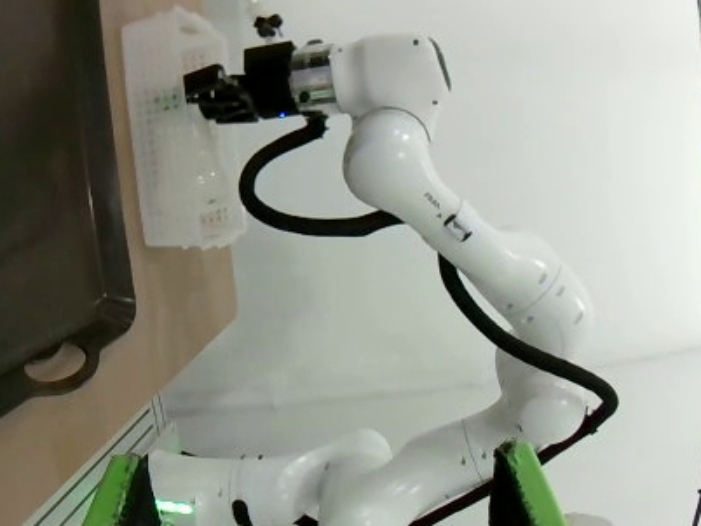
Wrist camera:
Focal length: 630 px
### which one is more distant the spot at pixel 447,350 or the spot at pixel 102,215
The spot at pixel 447,350

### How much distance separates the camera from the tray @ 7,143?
44.9 centimetres

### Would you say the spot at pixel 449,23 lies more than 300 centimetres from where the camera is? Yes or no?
No

